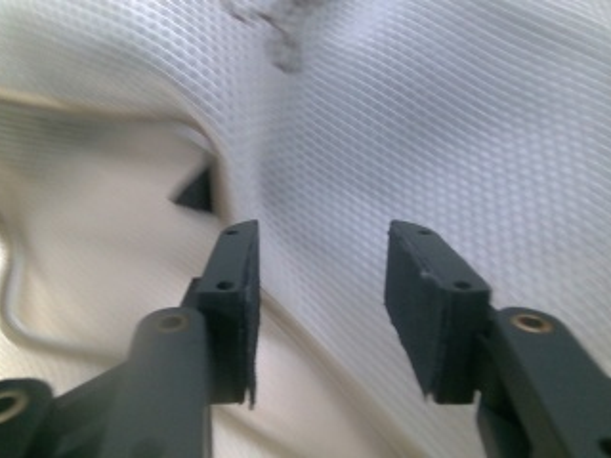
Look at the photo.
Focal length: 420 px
1. I'd like to know the distance between the spot at pixel (x=379, y=258) and the spot at pixel (x=396, y=134). Report lengths in inches. Tell me briefly.
The distance is about 1.9 in.
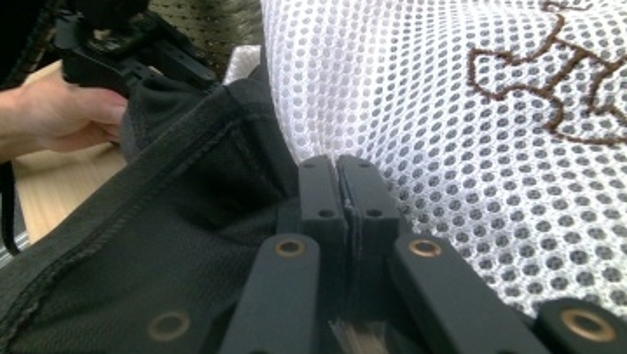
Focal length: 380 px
2. I'd like to know the distance between the spot at pixel (x=393, y=112) and the spot at pixel (x=165, y=67). Report lengths in inches. Tell me briefly.
The distance is about 7.4 in.
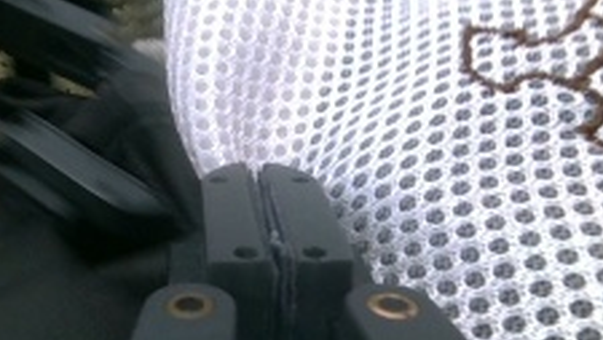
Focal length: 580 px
3. I'd like to know the distance between the spot at pixel (x=215, y=188) and the spot at pixel (x=263, y=199). Report lengths in inches. Tell me briefly.
The distance is about 0.3 in.
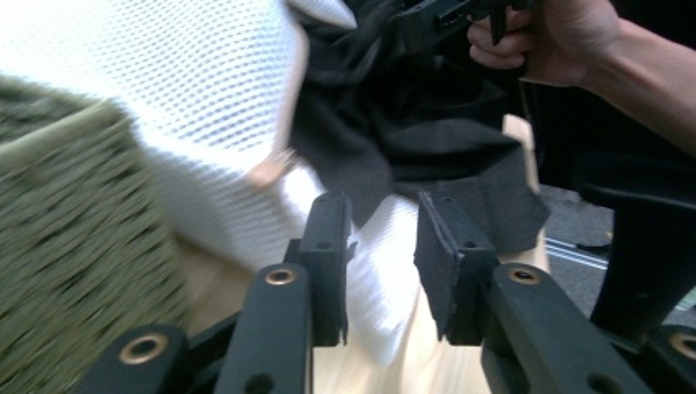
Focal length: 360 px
4. I'd like to know the distance between the spot at pixel (x=148, y=248) and the spot at pixel (x=624, y=169). Report lengths in inches. Tell me briefly.
The distance is about 15.5 in.
